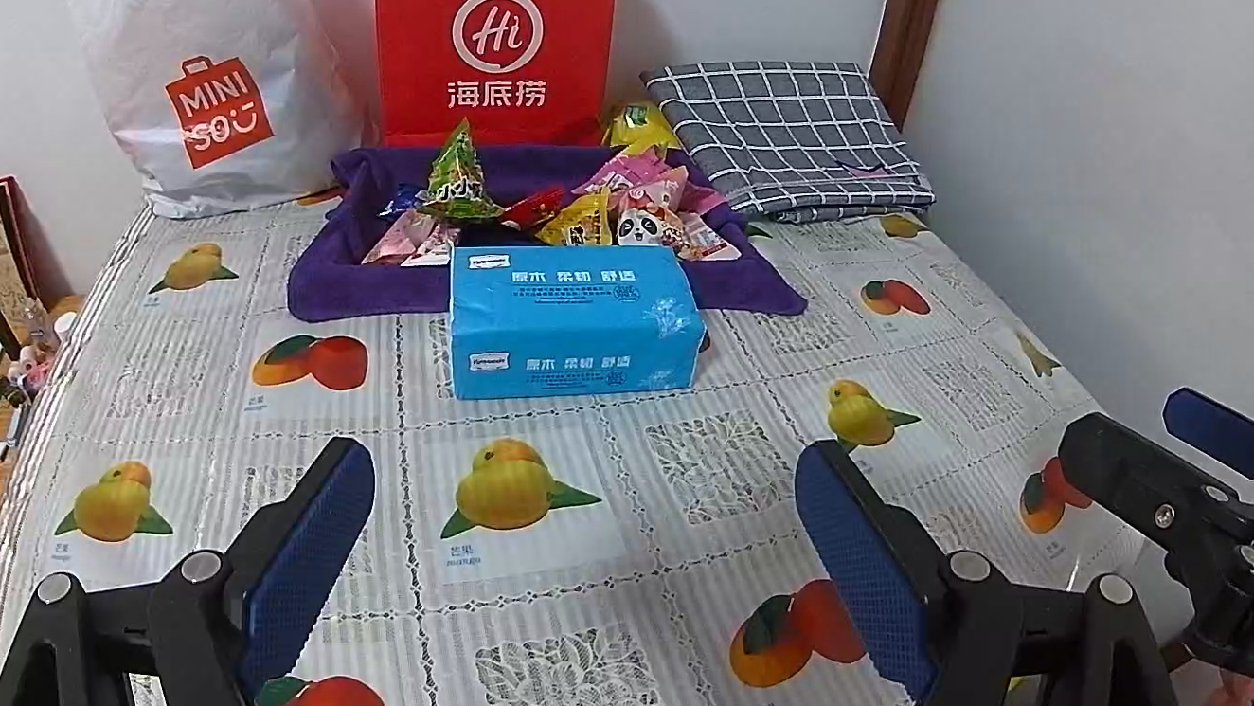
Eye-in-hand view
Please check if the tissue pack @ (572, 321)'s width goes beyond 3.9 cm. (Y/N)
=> Y
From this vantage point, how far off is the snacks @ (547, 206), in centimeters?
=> 46.9 cm
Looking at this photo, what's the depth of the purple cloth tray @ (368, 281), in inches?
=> 15.3 in
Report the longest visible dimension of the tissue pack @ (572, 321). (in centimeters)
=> 15.1 cm
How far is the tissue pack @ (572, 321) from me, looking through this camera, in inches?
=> 13.3 in
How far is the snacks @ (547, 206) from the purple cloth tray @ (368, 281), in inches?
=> 6.2 in
